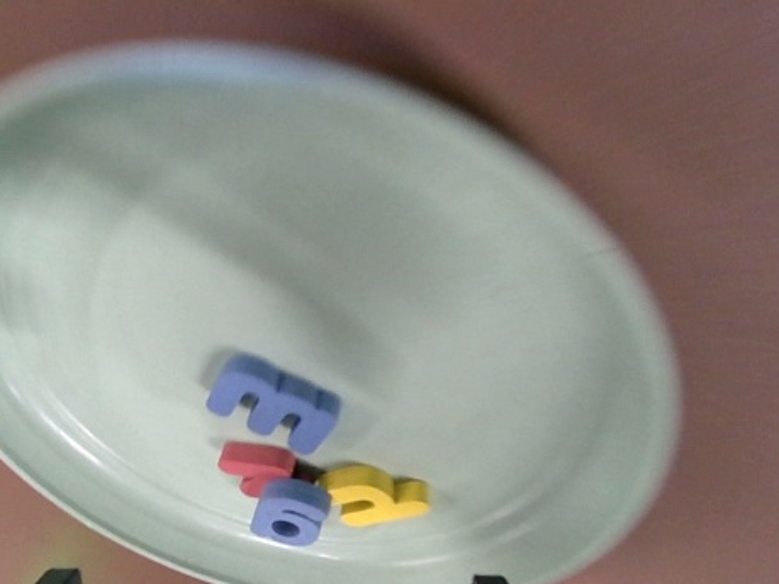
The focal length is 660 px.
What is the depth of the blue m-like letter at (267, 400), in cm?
19.2
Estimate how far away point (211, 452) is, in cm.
22.4
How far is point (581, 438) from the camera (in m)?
0.180
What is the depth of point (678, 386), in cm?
16.7
